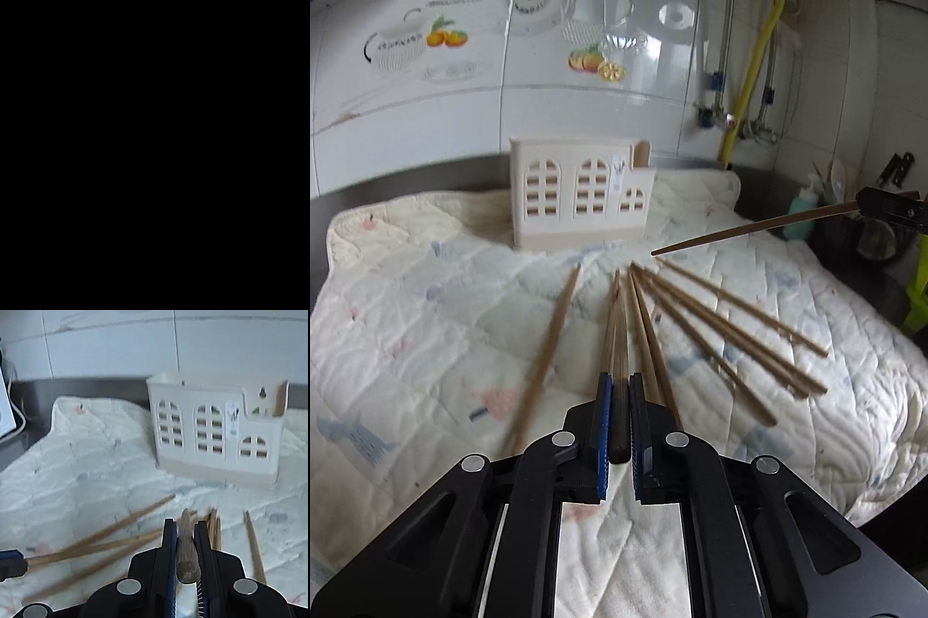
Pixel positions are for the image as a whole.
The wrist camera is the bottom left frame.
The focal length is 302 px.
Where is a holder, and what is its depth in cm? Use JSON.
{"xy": [213, 434], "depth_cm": 41.0}
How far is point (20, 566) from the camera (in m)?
0.22
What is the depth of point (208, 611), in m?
0.07
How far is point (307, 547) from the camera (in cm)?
31.1
